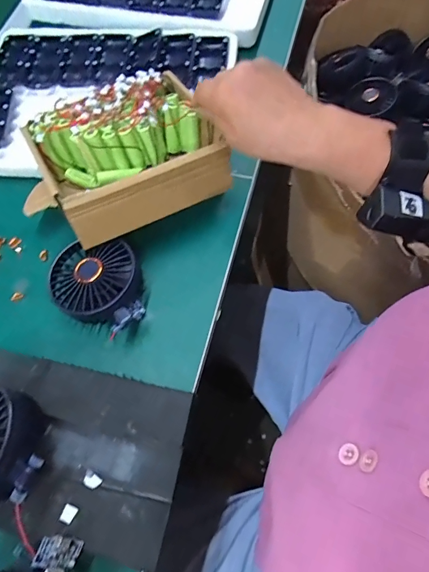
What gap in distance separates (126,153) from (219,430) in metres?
0.818

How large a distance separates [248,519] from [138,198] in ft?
1.389

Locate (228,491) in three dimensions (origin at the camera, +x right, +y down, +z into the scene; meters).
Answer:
(0.034, 0.484, 0.901)

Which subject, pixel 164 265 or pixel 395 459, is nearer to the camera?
pixel 395 459

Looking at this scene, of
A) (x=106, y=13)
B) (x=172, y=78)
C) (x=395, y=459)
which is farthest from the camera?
(x=106, y=13)

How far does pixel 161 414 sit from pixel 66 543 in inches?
4.43

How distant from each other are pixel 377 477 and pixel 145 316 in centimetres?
26.2

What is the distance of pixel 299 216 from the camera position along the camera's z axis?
66.0 cm

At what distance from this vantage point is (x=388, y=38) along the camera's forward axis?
688 millimetres

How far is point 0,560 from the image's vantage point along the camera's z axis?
1.012ft

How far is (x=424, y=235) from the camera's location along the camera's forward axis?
32.4 cm

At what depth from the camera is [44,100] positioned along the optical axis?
0.491 metres

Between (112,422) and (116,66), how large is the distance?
1.415 ft

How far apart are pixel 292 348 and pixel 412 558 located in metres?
0.424

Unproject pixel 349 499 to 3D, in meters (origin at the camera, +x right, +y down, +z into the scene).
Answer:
(0.071, 0.112, 0.202)

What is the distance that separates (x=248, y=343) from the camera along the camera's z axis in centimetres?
60.9

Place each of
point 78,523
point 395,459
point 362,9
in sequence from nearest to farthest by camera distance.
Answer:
1. point 395,459
2. point 78,523
3. point 362,9

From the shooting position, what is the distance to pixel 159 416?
327 millimetres

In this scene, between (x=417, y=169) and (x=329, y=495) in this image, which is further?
(x=417, y=169)

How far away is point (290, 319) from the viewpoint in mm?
586

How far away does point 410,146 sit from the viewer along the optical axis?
1.064ft

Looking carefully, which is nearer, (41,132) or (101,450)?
(101,450)

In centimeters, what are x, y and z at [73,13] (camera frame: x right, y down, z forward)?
(-19.6, -37.9, 53.9)
